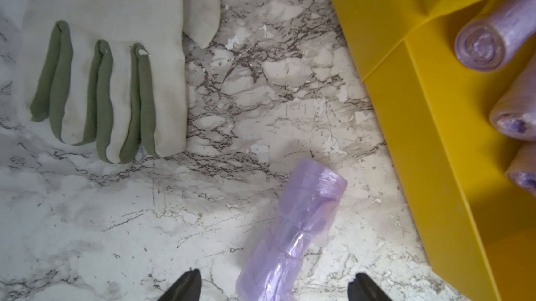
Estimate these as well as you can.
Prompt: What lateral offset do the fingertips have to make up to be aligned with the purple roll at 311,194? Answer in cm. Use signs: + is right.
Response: +2.7

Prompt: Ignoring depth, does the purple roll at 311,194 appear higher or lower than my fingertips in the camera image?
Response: higher

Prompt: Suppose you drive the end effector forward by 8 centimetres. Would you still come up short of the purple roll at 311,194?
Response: no

